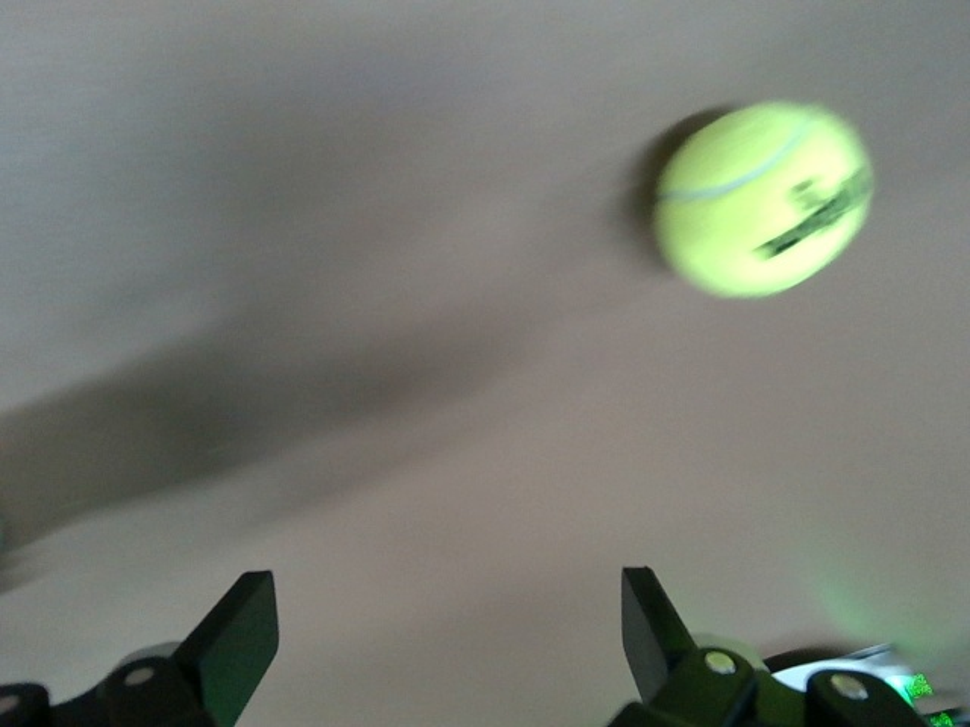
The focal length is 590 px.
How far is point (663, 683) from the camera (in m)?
0.11
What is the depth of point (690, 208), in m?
0.20
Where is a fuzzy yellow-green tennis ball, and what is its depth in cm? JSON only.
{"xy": [763, 193], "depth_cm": 19.2}
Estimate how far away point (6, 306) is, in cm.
24.7
